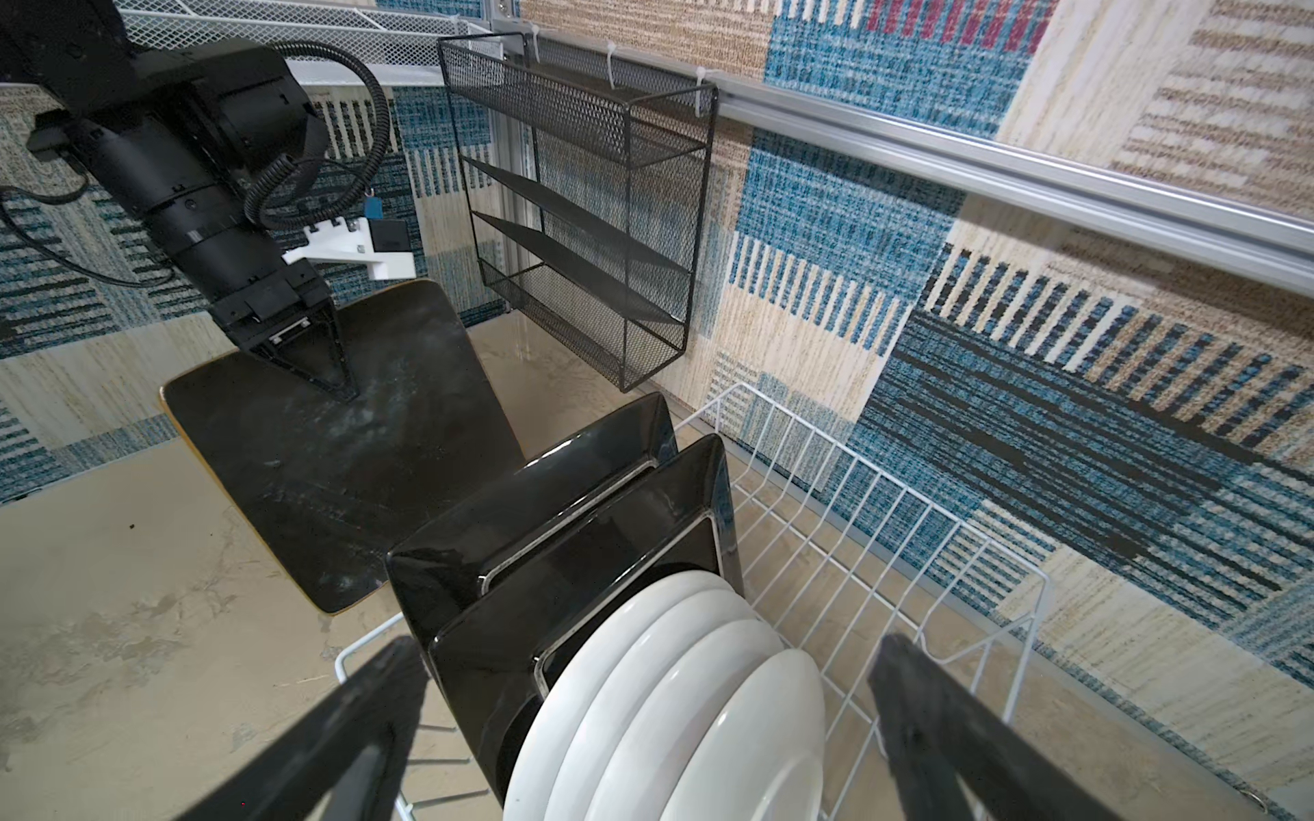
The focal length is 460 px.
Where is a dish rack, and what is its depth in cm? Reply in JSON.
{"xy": [832, 523], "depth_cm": 57.6}
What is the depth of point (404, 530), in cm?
38.7
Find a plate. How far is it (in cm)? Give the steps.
Pixel: (690, 694)
Edge pixels: (646, 700), (701, 740)
Apparent size = sqrt((701 - 646)^2 + (740 - 700)^2) = 68 px
Real size: about 3.2 cm
Depth = focal length * real size / apparent size = 460 * 3.2 / 68 = 21.6 cm
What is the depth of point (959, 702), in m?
0.073
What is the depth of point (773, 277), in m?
0.544
